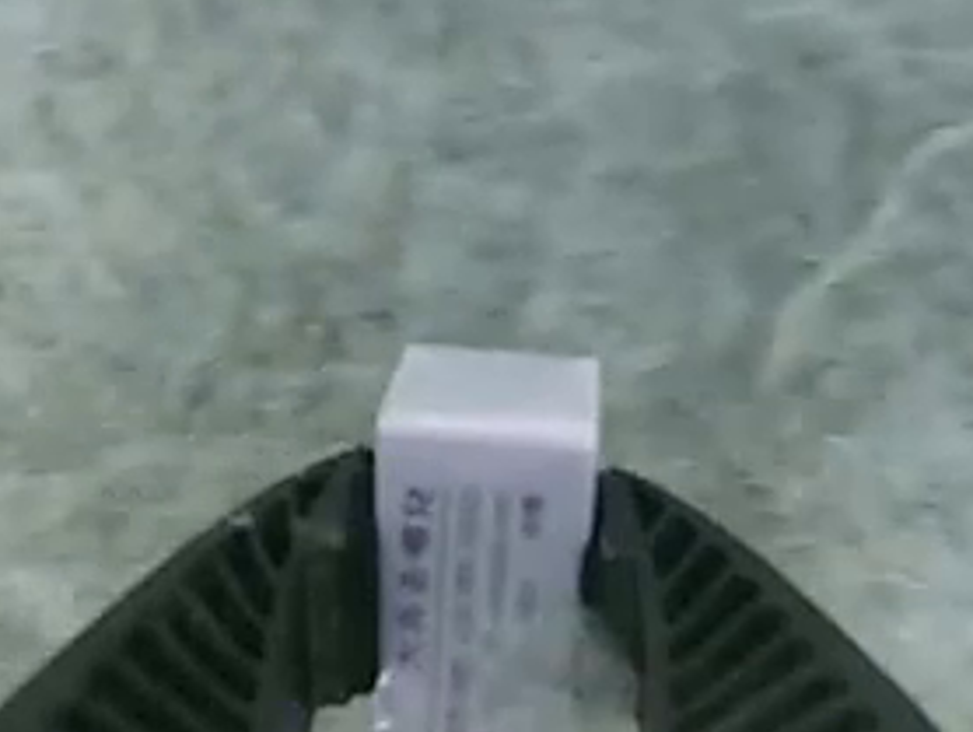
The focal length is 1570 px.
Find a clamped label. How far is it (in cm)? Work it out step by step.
Location: (474, 614)
Endpoints: (371, 721), (573, 730)
Size in the image = √((573 - 371)² + (730 - 721)²) = 202 px
Actual size ≈ 1.7 cm
Distance from the camera = focal length × actual size / size in the image = 1570 × 1.7 / 202 = 13.2 cm
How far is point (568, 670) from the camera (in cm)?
13.0
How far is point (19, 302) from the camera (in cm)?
17.5
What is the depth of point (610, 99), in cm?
17.2
